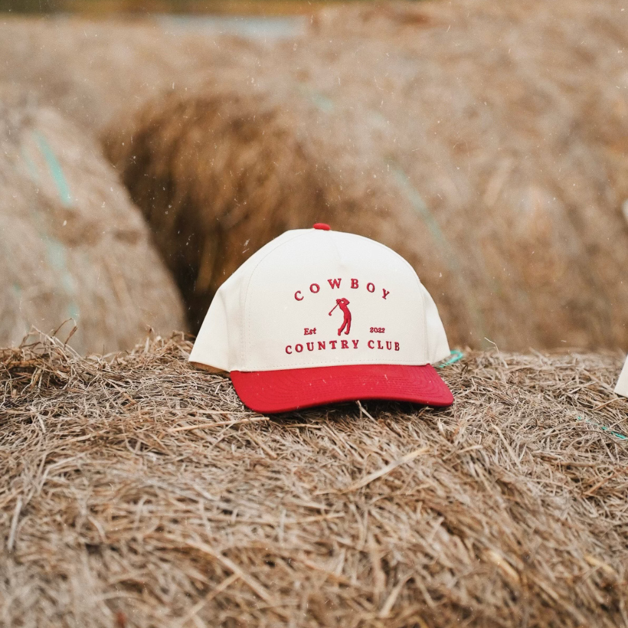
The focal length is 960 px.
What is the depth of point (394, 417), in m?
0.698
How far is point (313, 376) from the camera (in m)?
0.697
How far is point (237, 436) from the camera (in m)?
0.667
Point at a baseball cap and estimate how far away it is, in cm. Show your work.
Pixel: (325, 325)
Edge pixels: (206, 318), (446, 336)
Apparent span = sqrt((446 - 206)^2 + (336 - 318)^2) = 241 px
True span ≈ 18.1 cm
Depth = focal length * true span / apparent span = 960 * 18.1 / 241 = 72.1 cm
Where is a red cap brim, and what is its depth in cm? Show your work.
Pixel: (340, 387)
Edge pixels: (236, 389), (443, 383)
Apparent span = sqrt((443 - 236)^2 + (389 - 383)^2) = 207 px
True span ≈ 15.0 cm
Depth = focal length * true span / apparent span = 960 * 15.0 / 207 = 69.6 cm
